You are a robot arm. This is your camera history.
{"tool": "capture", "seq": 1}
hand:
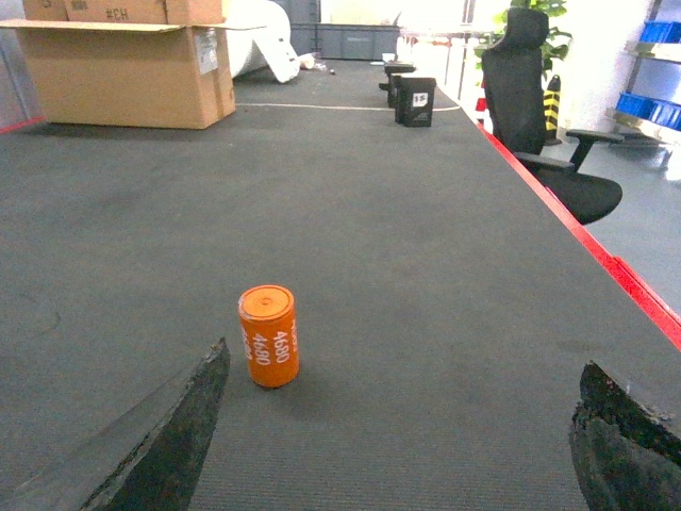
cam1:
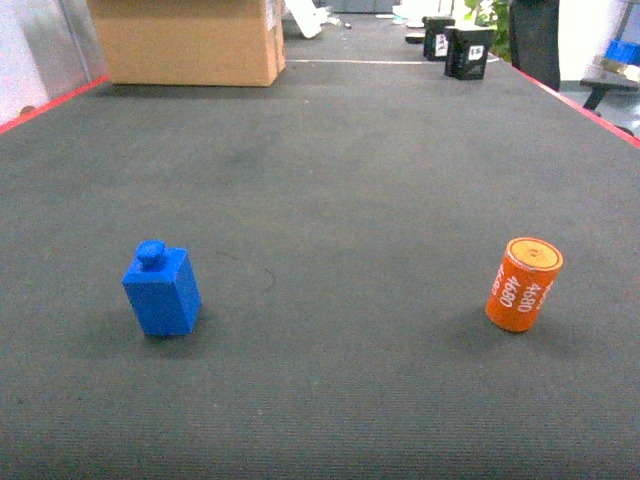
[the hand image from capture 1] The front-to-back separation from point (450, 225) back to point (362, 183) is 151mm.
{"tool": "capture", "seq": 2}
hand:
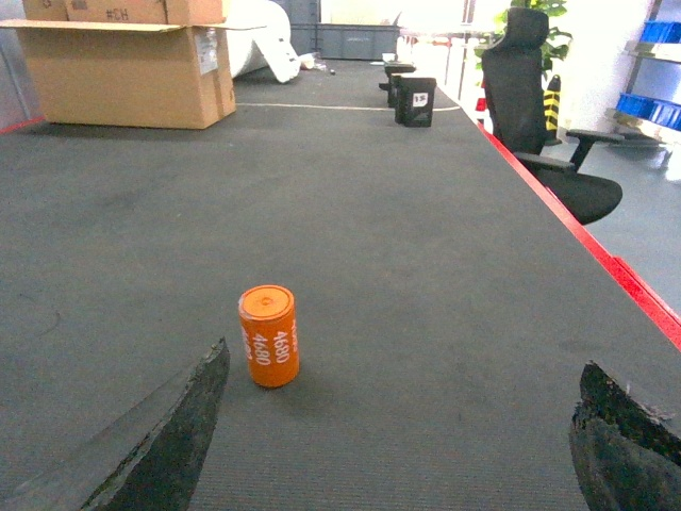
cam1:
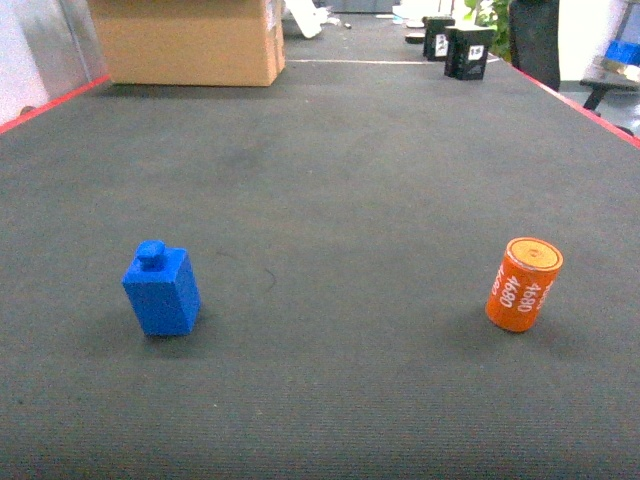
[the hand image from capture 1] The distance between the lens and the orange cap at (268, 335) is 342mm.
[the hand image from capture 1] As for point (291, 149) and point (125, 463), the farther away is point (291, 149).
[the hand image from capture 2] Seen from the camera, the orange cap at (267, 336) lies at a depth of 342mm.
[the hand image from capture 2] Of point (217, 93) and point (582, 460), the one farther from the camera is point (217, 93).
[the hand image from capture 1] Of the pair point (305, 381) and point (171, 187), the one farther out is point (171, 187).
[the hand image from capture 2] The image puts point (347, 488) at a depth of 303mm.
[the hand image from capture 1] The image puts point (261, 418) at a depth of 349mm.
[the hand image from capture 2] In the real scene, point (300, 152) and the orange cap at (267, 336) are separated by 728mm, point to point.
